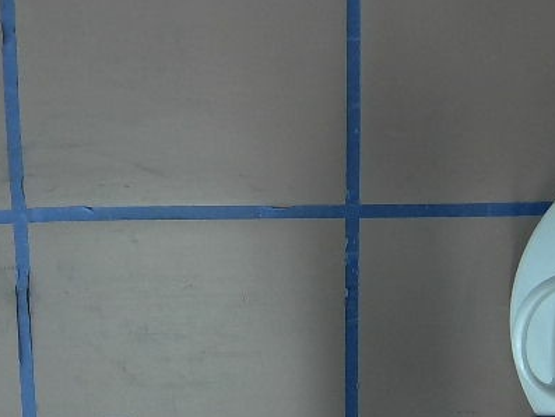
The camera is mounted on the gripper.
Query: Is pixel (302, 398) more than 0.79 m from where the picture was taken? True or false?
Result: False.
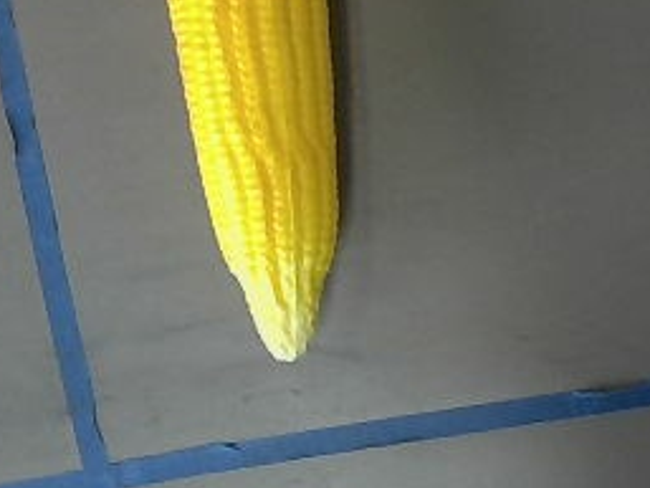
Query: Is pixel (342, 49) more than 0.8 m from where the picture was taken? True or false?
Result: False.
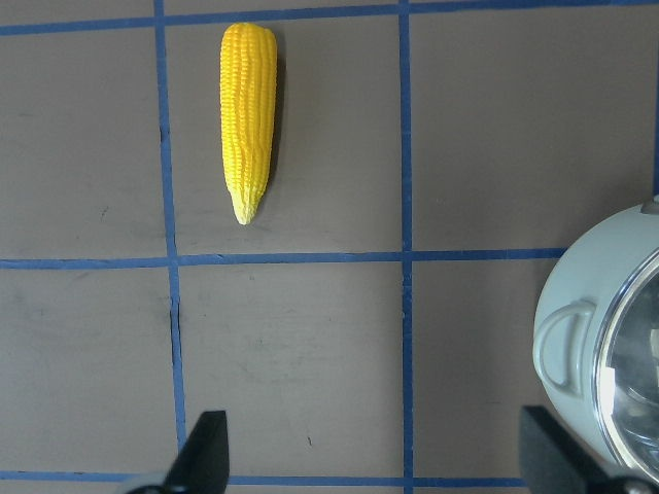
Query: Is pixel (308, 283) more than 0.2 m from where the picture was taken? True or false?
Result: True.
